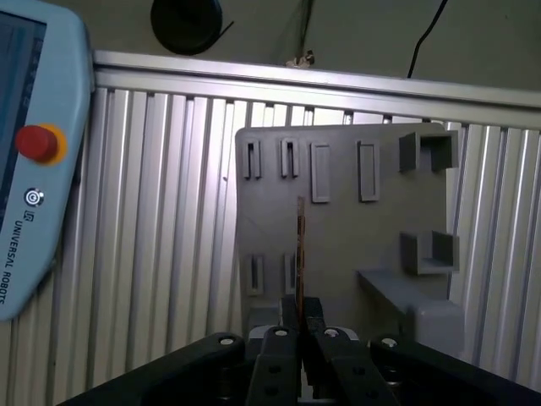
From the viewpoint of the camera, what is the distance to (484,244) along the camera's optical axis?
0.338 meters

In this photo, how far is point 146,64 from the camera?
1.078 feet

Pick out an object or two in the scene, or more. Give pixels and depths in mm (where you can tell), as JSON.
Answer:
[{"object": "grey tray", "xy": [347, 245], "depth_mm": 329}, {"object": "tabletop", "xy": [153, 212], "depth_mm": 335}, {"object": "ram", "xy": [300, 249]}]

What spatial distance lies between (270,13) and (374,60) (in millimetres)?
397

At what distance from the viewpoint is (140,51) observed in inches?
45.78

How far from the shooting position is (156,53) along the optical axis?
1.161 m

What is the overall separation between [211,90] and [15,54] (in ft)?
0.575

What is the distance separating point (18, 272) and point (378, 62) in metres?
1.197

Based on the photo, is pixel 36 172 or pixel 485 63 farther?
pixel 485 63

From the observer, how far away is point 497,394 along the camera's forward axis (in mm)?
80

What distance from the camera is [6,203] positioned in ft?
1.000

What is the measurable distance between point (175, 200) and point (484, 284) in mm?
327

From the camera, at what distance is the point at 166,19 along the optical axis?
43.46 inches

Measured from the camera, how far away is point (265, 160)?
323 mm

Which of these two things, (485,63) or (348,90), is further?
(485,63)

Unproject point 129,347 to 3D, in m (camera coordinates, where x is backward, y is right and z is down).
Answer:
(-0.340, -0.145, 0.144)

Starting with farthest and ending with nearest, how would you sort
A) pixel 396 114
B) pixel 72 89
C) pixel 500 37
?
pixel 500 37
pixel 396 114
pixel 72 89

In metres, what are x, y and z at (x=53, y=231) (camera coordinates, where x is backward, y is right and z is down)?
(-0.304, -0.200, 0.023)
